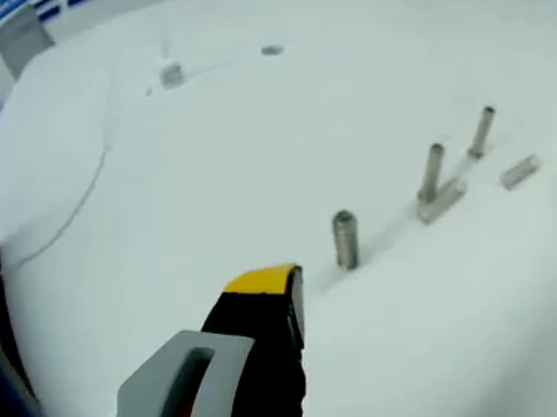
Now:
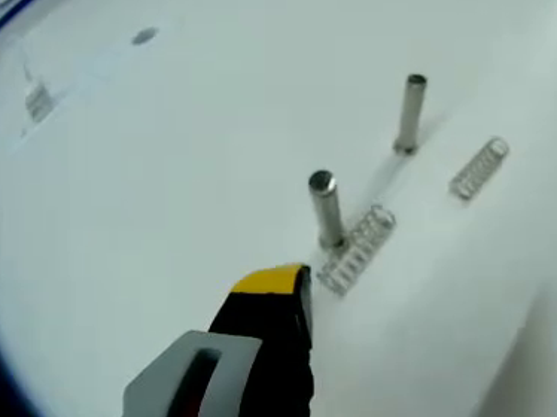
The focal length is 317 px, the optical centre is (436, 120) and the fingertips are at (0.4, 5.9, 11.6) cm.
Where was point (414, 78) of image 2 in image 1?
[487, 109]
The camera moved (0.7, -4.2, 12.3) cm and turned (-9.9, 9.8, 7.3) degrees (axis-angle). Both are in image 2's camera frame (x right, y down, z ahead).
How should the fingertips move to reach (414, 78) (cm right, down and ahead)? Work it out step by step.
Same point in image 1: (487, 109)
Lens distortion: small
Without the rotation = (487, 109) rotated by (9.9, -9.8, -7.3) degrees = (428, 51)
Parallax in y = 51 − 78 = -27 px
Pixels from centre = 51 − 120 = -69 px
Depth = (focal length × move down − pixels from centre × move ahead) / parallax = (317 × (-4.2) − (-69) × 12.3) / (-27) = (-1331.4 − (-848.7)) / (-27) = -482.7 / (-27) = 17.9 cm
Right of the camera = (x − centre x) × depth / focal length = (414 − 436) × 17.9 / 317 = -1.2 cm
Down from the camera = (y − centre y) × depth / focal length = (78 − 120) × 17.9 / 317 = -2.4 cm
From the fingertips = (right, down, depth) − fingertips = (-1.2, -2.4, 17.9) − (0.4, 5.9, 11.6) = (-1.6, -8.3, 6.3) cm
Would the fingertips close on that exact spot? no
